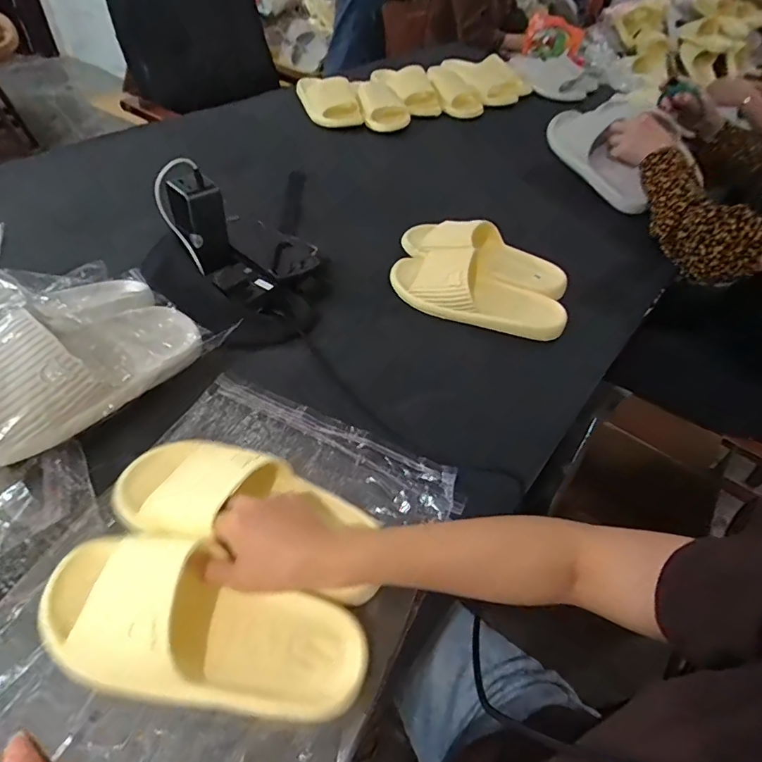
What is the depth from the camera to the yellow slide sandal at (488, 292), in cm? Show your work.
Edge pixels: (389, 271), (567, 314)
Actual span across the line of sight ≈ 25.3 cm
Span in the image = √((567 - 389)² + (314 - 271)²) = 183 px
Focal length ≈ 490 px
Distance from the camera = focal length × actual span / span in the image = 490 × 25.3 / 183 = 67.7 cm
